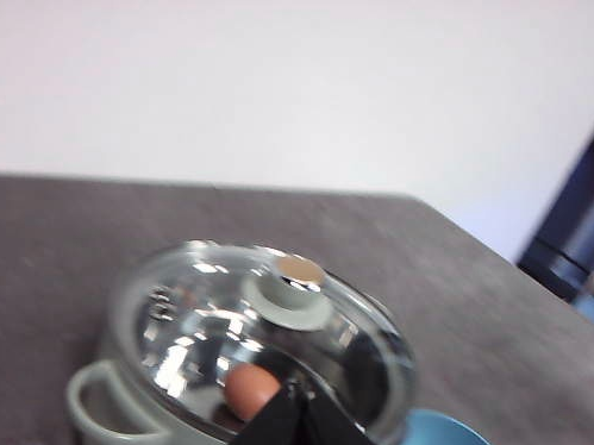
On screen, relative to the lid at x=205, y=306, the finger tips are lower.
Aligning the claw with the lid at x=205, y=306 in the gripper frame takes 8 cm left and 10 cm down.
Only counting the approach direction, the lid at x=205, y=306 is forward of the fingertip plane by 30 cm.
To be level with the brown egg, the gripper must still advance 27 cm.
